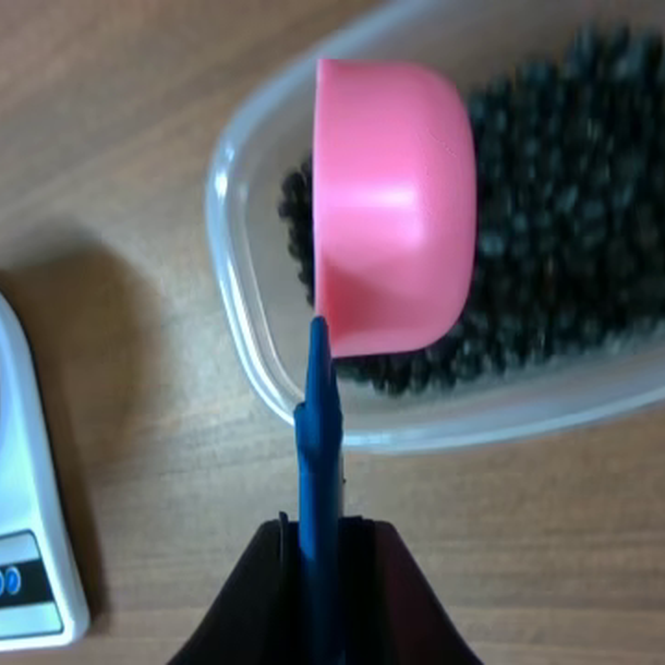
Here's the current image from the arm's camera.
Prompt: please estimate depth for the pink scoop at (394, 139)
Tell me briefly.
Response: About 12.4 centimetres from the camera.

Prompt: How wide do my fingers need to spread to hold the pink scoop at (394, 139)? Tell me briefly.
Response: It measures about 3.5 centimetres.

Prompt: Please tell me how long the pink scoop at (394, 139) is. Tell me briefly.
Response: I'd say 6.6 centimetres.

